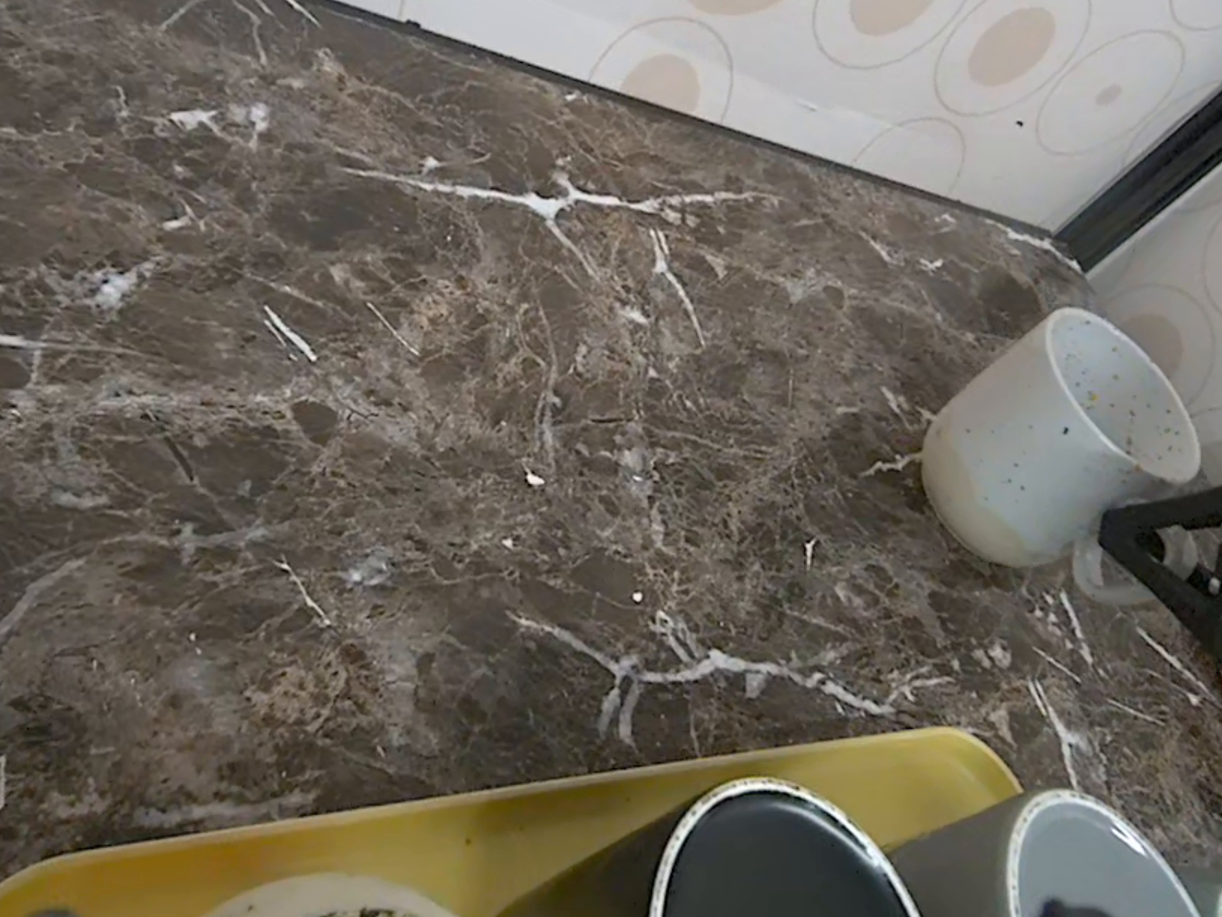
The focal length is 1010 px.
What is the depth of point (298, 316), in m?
0.37
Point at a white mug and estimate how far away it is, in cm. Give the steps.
Position in the image: (1061, 433)
Edge pixels: (1000, 562), (1127, 337)
Size in pixels = √((1127 − 1000)² + (562 − 337)²) = 258 px
Real size ≈ 12.0 cm
Distance = focal length × real size / size in pixels = 1010 × 12.0 / 258 = 47.0 cm
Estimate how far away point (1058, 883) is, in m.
0.24
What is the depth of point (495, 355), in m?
0.41
